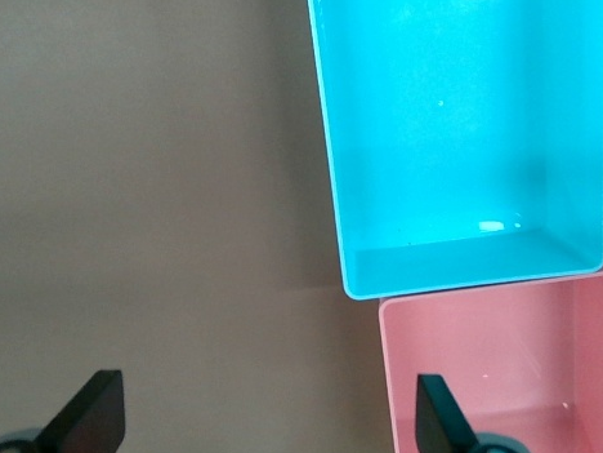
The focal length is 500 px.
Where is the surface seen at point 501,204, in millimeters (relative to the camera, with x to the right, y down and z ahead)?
(219, -24, 541)

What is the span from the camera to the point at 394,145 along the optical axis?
527 mm

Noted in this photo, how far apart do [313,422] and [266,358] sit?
107mm

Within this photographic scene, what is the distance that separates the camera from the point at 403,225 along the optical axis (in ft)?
1.81

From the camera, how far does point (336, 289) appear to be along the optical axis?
0.58m

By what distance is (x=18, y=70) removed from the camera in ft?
1.70

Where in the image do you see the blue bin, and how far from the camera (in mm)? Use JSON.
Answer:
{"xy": [580, 84], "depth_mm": 440}

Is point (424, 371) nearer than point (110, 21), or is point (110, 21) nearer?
point (110, 21)

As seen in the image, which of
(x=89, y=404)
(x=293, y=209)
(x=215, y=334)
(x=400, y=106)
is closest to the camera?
(x=89, y=404)

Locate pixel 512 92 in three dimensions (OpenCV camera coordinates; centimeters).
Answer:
(21.8, -13.9, 50.6)

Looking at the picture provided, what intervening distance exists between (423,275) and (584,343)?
9.21 inches

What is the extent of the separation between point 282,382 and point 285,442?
3.40 inches

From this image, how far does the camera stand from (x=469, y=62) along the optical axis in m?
0.50

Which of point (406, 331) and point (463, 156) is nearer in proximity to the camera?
point (463, 156)

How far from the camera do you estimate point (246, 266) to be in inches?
22.57

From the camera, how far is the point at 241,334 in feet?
1.96

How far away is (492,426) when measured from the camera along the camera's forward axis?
62.2 centimetres

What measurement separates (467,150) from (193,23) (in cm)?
31.3
